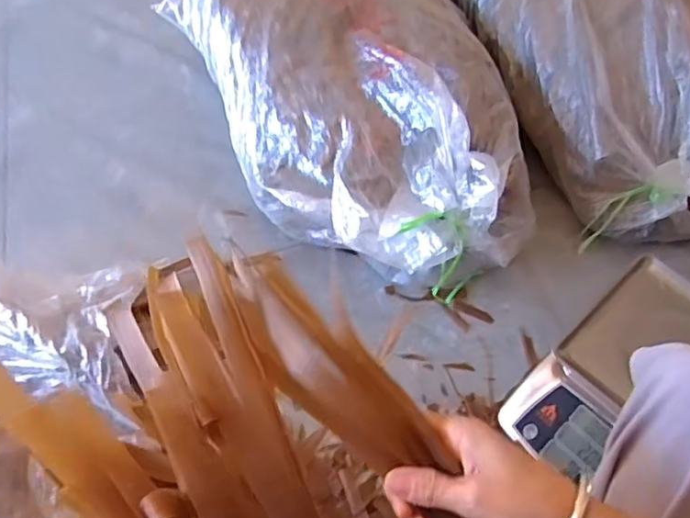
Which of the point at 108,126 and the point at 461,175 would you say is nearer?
the point at 461,175

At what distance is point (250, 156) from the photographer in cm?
99.3

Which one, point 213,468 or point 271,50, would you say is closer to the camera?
point 213,468

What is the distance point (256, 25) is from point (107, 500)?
83.9cm

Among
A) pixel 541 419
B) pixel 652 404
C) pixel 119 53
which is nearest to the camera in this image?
pixel 652 404

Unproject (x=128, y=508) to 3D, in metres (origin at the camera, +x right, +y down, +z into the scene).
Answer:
(-0.120, 0.140, 0.369)

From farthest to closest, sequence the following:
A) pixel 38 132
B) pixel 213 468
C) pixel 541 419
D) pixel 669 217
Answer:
pixel 38 132 → pixel 669 217 → pixel 541 419 → pixel 213 468

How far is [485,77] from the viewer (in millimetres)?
994

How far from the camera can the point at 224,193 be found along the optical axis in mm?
1106

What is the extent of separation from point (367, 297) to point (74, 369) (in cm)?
44.9

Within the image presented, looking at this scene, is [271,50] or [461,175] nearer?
[461,175]

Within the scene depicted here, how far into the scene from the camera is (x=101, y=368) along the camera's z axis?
75.3cm

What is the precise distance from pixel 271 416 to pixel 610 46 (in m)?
0.909

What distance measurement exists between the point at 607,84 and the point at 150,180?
2.617 ft

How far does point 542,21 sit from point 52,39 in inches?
38.11

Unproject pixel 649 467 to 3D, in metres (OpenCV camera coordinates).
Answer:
(0.216, 0.148, 0.421)

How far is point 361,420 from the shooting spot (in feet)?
1.303

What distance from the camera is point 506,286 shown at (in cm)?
98.5

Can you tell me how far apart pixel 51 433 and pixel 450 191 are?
60.7 centimetres

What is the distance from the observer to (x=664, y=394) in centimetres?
41.6

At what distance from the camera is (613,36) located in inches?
39.86

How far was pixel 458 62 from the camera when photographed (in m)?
1.006

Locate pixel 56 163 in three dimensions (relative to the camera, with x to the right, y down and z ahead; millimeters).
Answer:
(-491, -164, 1140)
